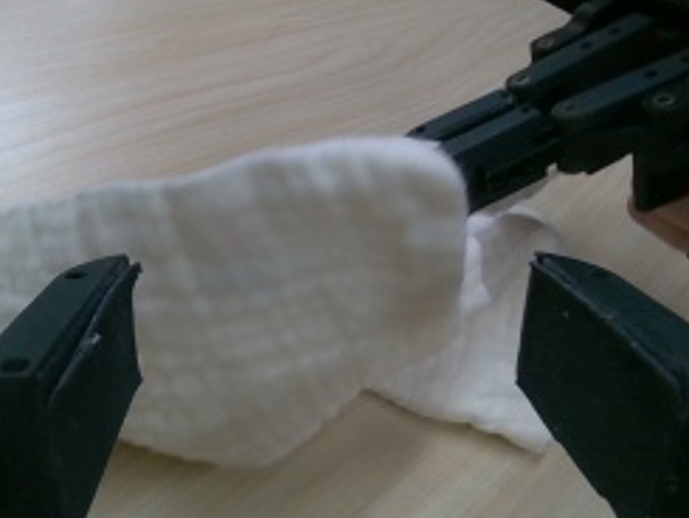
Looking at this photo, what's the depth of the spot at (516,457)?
About 21.9cm from the camera.
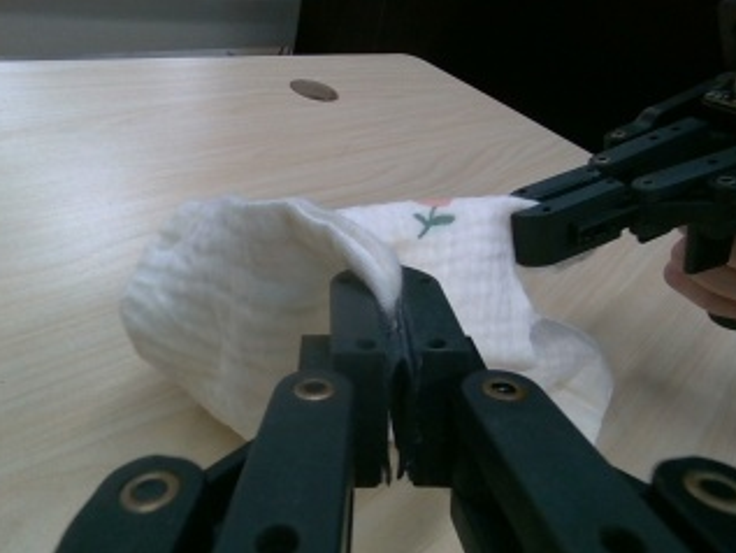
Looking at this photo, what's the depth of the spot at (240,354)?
About 15.1cm from the camera.
